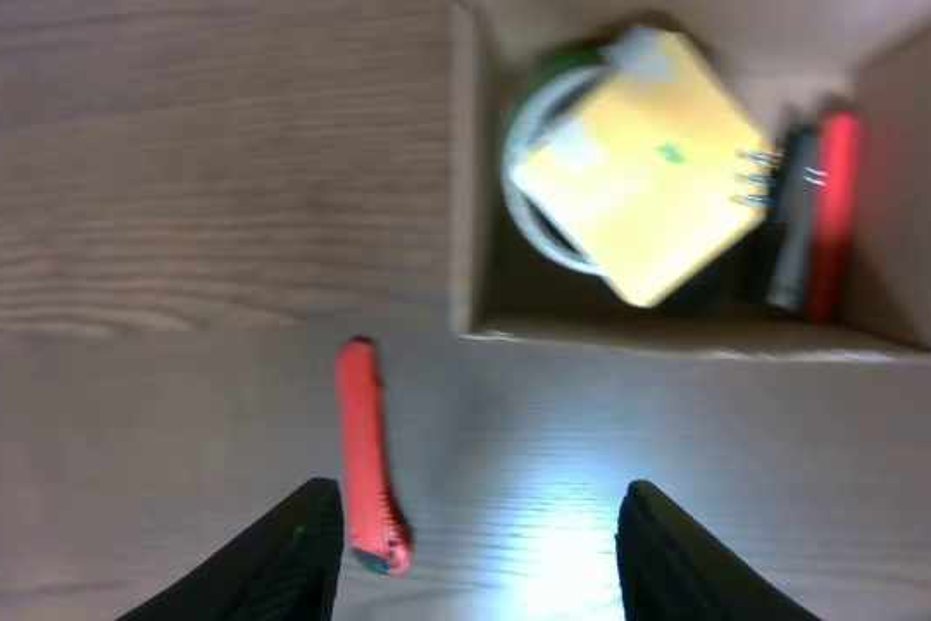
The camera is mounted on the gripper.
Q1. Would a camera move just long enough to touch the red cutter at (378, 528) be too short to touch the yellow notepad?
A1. No

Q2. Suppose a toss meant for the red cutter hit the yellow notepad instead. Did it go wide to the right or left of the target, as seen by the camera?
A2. Right

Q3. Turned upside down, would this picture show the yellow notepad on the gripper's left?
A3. Yes

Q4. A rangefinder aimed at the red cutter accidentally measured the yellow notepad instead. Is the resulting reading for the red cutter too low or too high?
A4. Too low

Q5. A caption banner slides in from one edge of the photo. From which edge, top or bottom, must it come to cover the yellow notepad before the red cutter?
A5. Top

